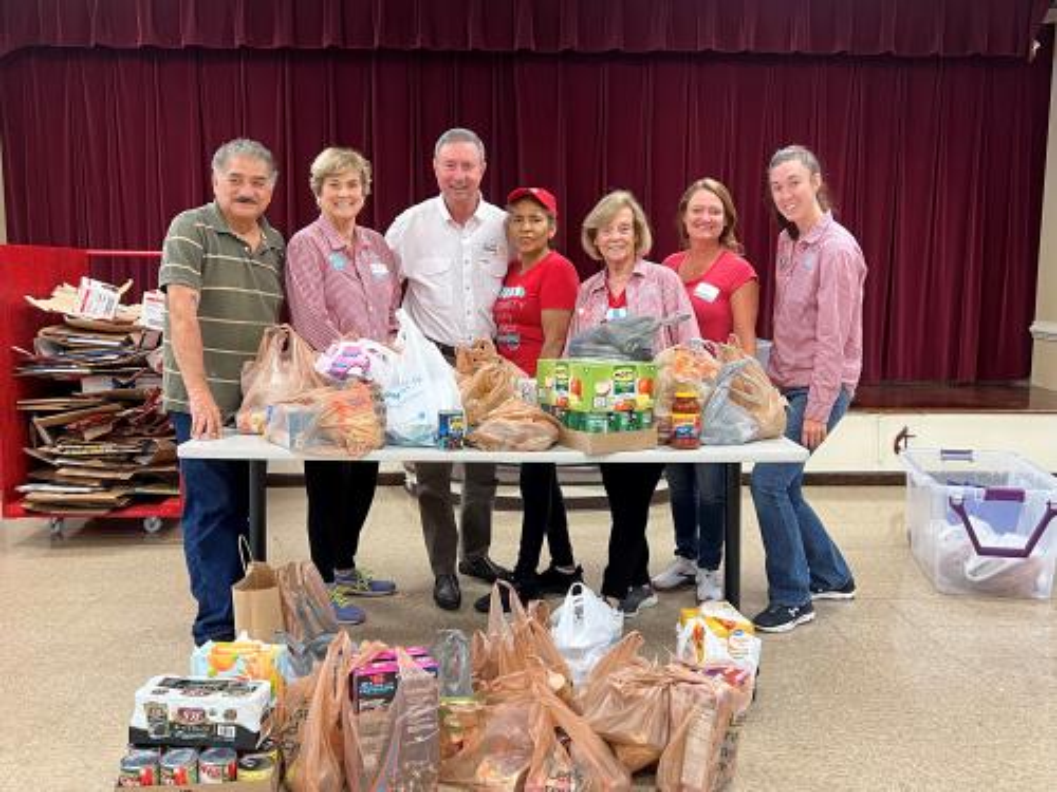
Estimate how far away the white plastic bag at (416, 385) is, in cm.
231.6
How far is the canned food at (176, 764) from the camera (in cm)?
177.0
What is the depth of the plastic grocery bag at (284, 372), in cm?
241.4
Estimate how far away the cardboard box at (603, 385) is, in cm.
221.3
